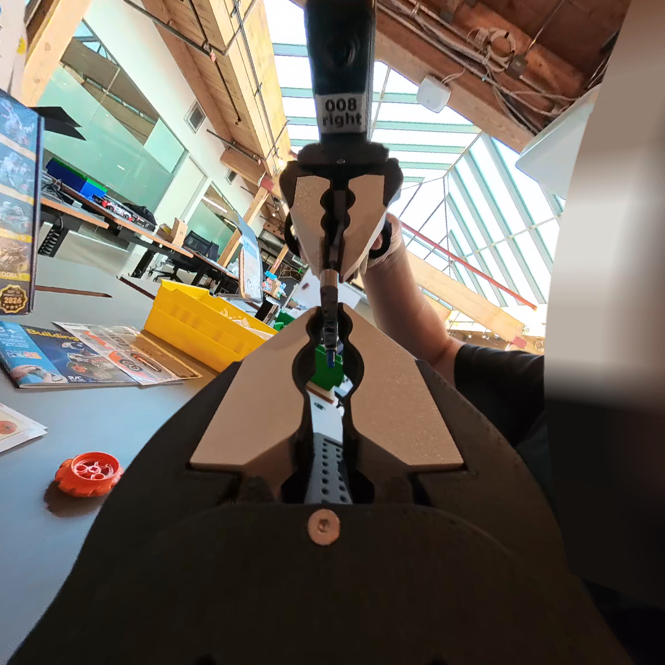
Estimate depth: the point at (485,146). (Unit: meters) 4.99 m
Estimate depth: the point at (274,11). (Unit: meters) 3.84 m
Estimate depth: the point at (196,53). (Unit: meters) 4.39 m
